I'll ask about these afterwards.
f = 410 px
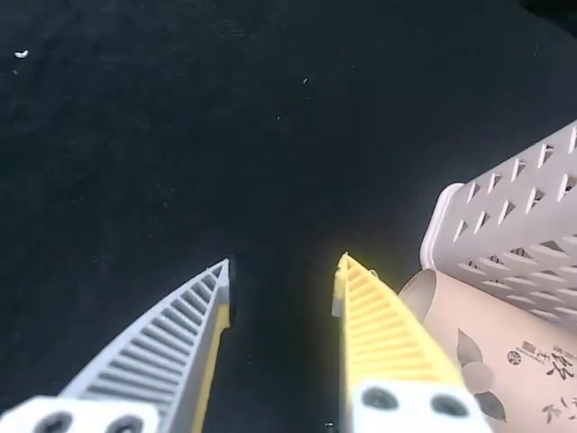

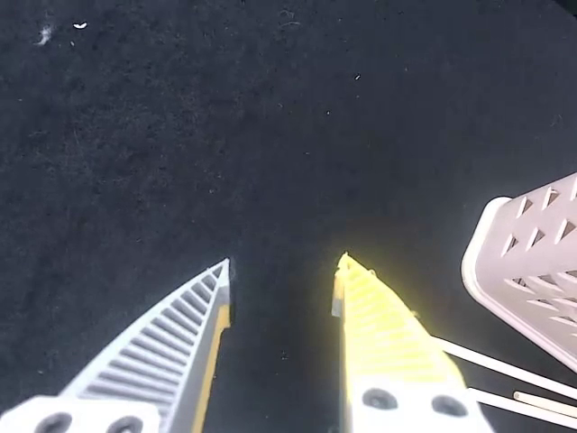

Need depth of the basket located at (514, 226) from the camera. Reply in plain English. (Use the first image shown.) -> It's roughly 17.2 centimeters from the lens.
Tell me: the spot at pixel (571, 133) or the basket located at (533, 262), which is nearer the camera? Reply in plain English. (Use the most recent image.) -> The nearer one is the basket located at (533, 262).
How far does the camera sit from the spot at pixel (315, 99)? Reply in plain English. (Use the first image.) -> Its depth is about 24.9 centimeters.
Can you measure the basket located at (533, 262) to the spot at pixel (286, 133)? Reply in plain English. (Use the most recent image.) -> 13.4 centimeters
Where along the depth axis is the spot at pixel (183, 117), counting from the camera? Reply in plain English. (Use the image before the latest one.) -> Somewhere near 22.4 centimeters.
